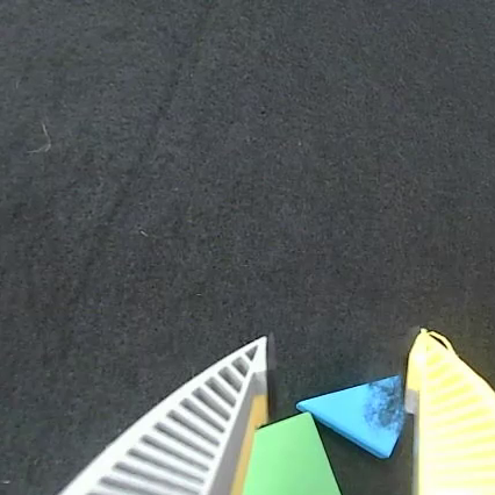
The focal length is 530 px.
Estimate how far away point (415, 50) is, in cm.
25.6
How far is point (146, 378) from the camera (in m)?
0.177
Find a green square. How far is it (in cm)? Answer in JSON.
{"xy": [286, 494], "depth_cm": 15.9}
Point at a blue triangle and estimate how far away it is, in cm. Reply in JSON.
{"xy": [356, 415], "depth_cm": 17.6}
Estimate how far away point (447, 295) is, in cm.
20.7
